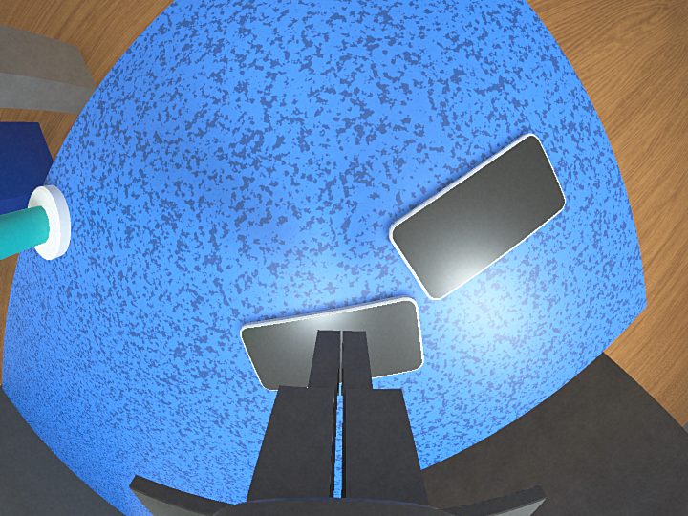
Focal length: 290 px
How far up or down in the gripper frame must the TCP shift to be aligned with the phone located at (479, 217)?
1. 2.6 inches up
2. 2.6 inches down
1
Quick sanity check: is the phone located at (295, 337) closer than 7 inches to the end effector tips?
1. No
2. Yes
2
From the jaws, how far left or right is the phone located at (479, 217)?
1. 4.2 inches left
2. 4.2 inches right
2
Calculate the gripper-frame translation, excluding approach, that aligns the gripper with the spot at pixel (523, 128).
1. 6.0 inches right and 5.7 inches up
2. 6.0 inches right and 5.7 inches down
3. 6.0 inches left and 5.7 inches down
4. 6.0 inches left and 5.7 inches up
1
